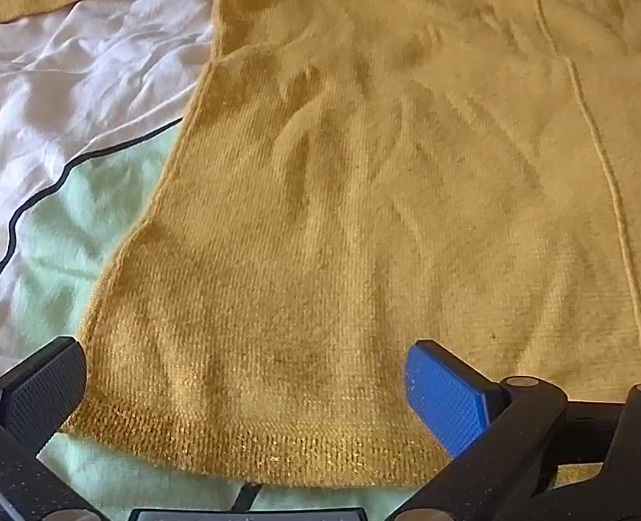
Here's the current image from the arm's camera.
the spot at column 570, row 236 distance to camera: 235 millimeters
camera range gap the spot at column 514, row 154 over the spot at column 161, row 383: 71 millimeters
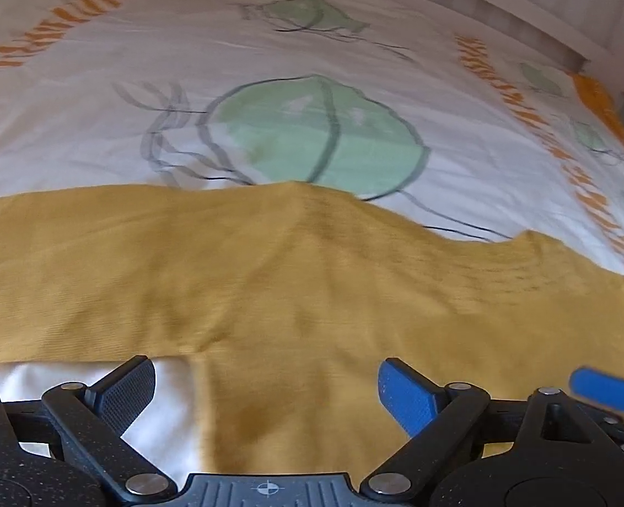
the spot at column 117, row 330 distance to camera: 194 millimeters
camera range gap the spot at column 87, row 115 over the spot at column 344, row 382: 120 millimeters
